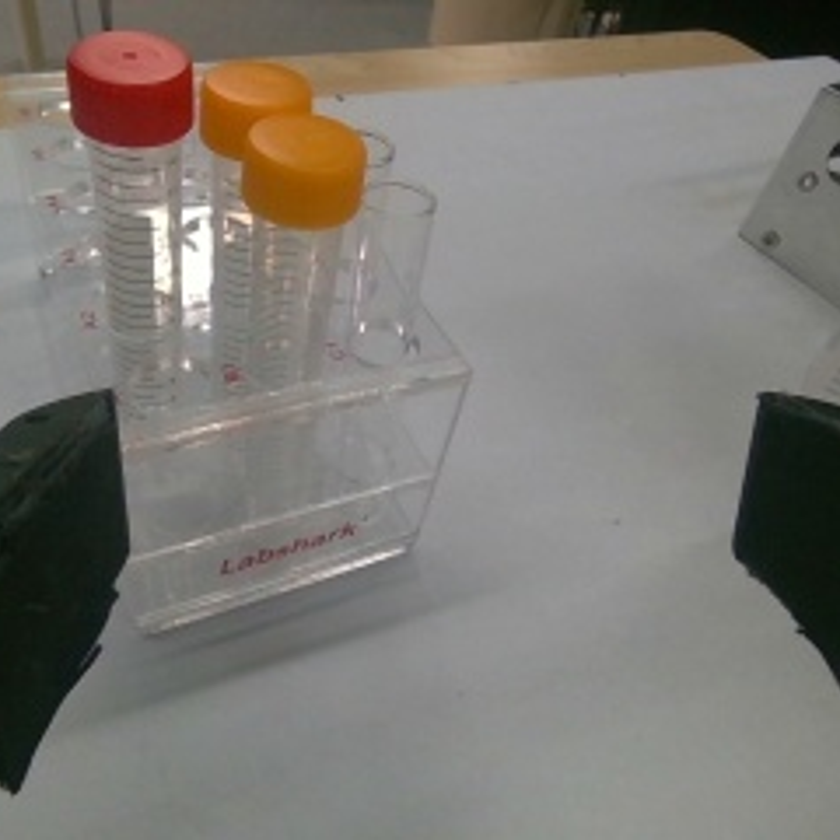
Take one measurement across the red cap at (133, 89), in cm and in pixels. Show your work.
True size ≈ 2.0 cm
Endpoints: (68, 89), (190, 89)
Size in pixels = 190 − 68 = 122 px
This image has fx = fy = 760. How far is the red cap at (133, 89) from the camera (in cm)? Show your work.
Depth = focal length × true size / size in pixels = 760 × 2.0 / 122 = 12.5 cm
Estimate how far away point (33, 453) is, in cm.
8.1
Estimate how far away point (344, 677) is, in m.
0.190
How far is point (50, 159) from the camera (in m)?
0.208
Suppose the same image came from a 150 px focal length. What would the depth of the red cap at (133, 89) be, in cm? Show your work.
Depth = focal length × true size / size in pixels = 150 × 2.0 / 122 = 2.5 cm
